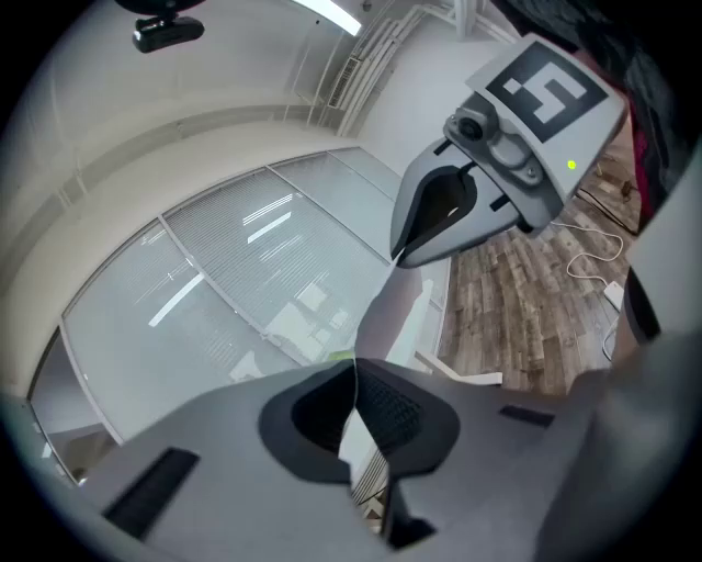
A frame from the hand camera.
camera depth of point 333,137 ... 2147mm
viewer distance to point 225,383 ... 579mm
point 226,242 compared to point 461,236, nearer ... point 461,236
point 380,143 camera range ... 2307mm
distant one of point 364,177, point 291,234 ... point 364,177
estimated 3D distance, point 291,234 to point 333,137 ... 2202mm
